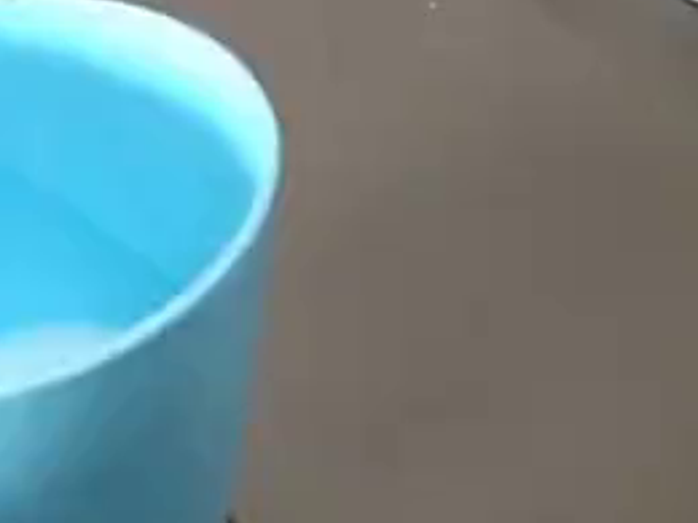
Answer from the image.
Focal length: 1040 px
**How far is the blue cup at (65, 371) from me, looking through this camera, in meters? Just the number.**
0.100

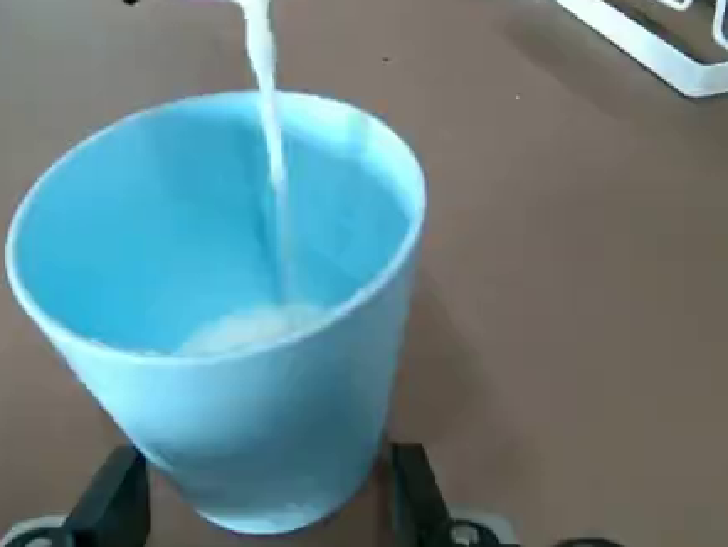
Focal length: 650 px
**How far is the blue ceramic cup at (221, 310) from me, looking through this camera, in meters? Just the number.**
0.172

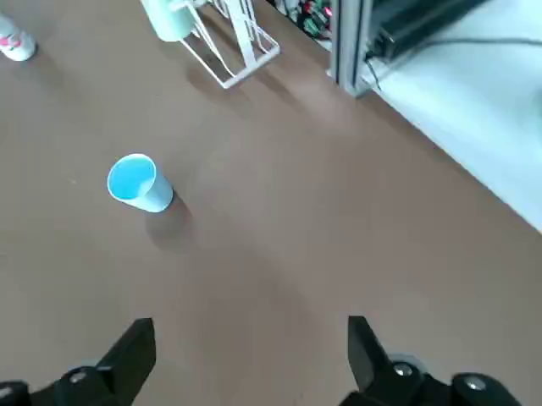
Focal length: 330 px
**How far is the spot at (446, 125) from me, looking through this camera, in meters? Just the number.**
0.516

